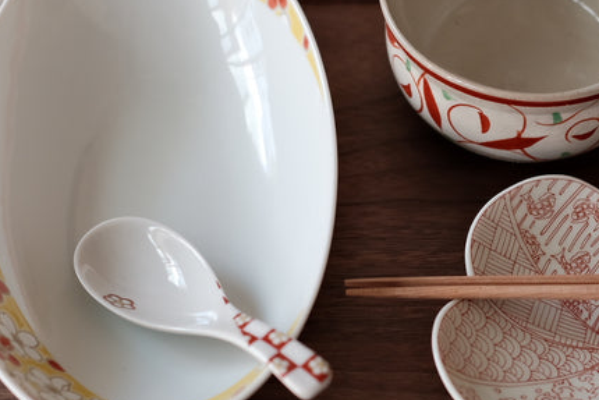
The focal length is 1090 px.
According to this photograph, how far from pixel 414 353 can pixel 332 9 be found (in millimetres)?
257

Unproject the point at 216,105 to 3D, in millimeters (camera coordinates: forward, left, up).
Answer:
(687, 51, 59)

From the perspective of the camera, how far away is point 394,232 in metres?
0.62

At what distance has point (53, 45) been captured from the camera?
68 cm

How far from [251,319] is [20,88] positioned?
8.5 inches

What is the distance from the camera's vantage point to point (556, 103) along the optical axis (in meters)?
0.56

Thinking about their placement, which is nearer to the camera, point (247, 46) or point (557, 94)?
point (557, 94)

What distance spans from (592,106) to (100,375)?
11.5 inches

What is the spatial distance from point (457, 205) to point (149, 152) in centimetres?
19

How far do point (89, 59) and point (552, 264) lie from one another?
0.31m

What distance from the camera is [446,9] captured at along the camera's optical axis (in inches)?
27.6

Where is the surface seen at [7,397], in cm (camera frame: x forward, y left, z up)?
(58, 15, -10)

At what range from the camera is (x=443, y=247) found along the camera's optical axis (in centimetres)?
61

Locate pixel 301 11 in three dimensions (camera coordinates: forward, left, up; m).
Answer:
(0.63, 0.00, 0.11)

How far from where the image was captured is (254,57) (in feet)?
2.23

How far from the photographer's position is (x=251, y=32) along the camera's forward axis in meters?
0.68

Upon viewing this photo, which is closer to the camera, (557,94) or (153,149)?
(557,94)

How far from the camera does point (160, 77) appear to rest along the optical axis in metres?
0.70

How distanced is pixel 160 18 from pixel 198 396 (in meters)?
0.27

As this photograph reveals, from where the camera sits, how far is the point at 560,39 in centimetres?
70
